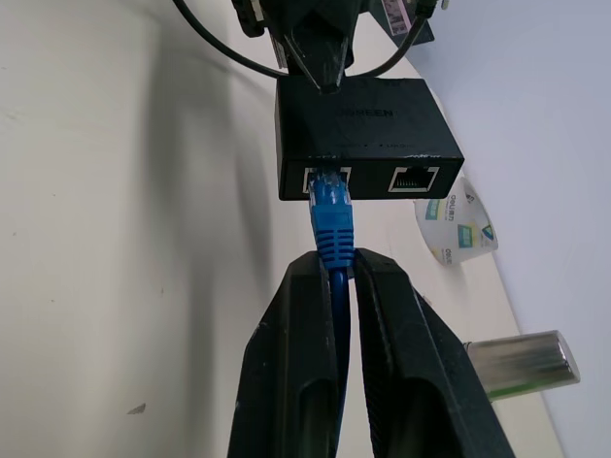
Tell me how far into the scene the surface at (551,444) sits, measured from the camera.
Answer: 49.2 centimetres.
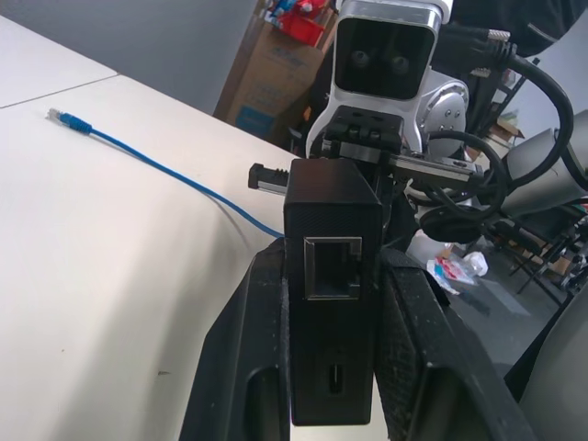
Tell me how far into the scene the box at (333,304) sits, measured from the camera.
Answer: 7.9 centimetres.
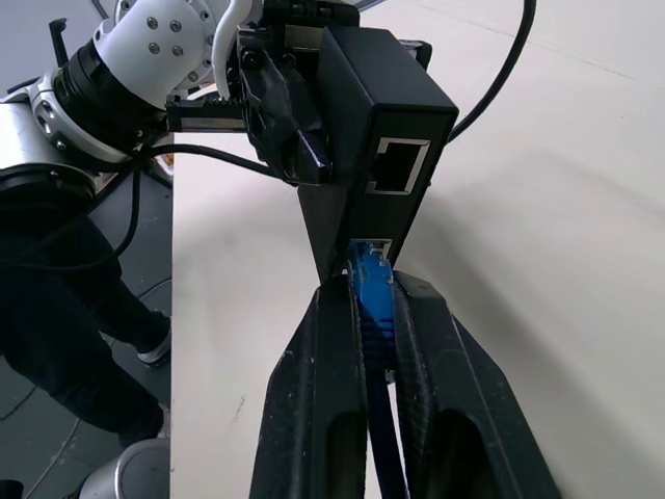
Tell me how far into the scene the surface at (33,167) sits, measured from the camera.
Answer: 21.5 centimetres.
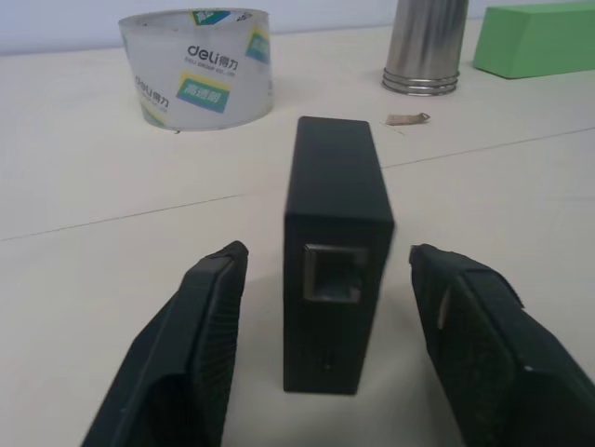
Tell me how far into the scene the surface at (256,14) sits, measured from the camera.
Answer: 23.8 centimetres.
